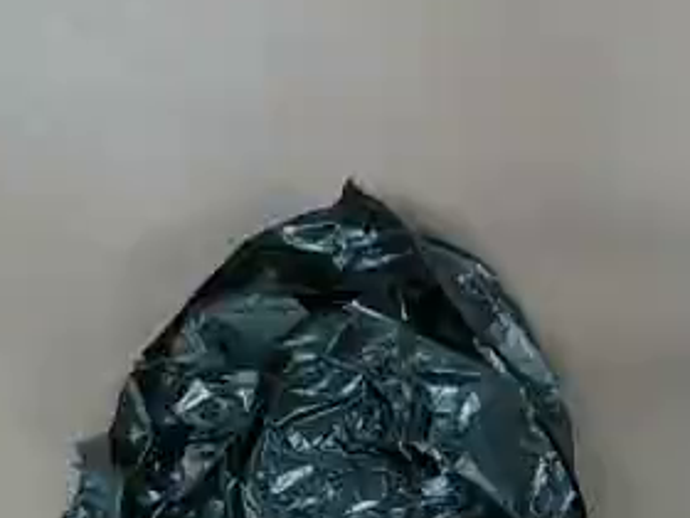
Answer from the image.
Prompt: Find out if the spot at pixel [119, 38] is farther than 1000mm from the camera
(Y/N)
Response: N

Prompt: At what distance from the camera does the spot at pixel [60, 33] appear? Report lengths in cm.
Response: About 59.1cm.

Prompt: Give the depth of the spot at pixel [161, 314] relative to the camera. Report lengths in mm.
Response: Roughly 615mm.

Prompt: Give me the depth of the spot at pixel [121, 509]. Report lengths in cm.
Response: The camera is 57.1cm from the spot at pixel [121, 509].

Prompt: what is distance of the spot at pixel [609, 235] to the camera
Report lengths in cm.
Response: Approximately 59.5cm.

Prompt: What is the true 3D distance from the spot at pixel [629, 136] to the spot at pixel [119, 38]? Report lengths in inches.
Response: approx 12.5in

